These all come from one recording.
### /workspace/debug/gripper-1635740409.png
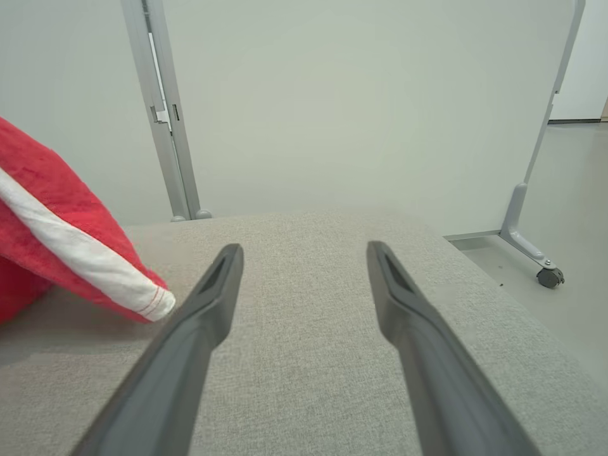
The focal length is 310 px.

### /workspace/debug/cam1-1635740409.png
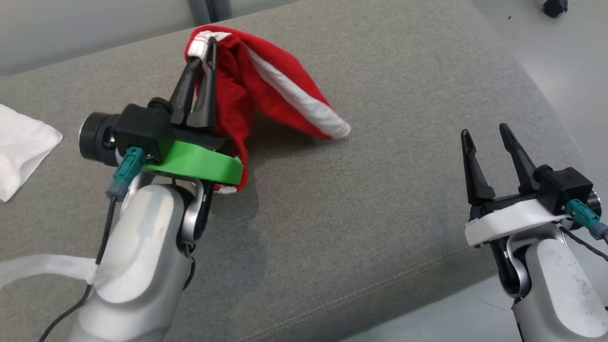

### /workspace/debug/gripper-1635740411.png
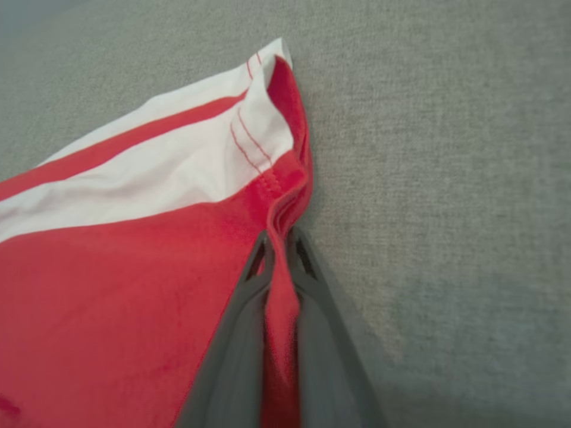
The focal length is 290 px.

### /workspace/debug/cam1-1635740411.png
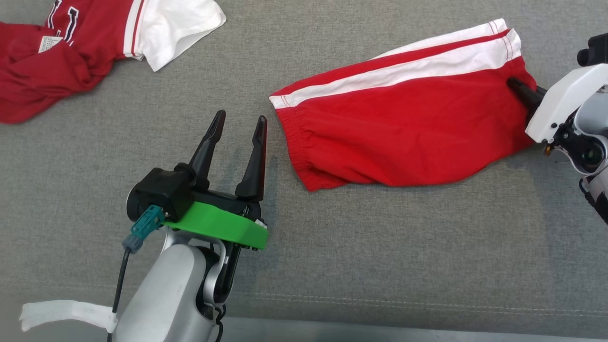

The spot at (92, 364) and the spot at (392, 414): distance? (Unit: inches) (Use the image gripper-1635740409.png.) 8.9 in
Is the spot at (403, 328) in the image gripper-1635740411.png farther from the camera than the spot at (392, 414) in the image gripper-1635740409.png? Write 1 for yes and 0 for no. 0
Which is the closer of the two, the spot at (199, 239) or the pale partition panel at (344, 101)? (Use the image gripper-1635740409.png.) the spot at (199, 239)
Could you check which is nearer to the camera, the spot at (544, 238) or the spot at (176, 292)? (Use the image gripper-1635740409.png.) the spot at (176, 292)
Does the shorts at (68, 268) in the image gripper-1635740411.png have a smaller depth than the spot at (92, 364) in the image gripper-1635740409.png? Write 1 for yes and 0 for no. 1
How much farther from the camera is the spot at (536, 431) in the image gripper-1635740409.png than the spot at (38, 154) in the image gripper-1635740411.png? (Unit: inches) 1.6 in
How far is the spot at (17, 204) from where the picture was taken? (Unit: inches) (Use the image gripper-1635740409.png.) 7.3 in
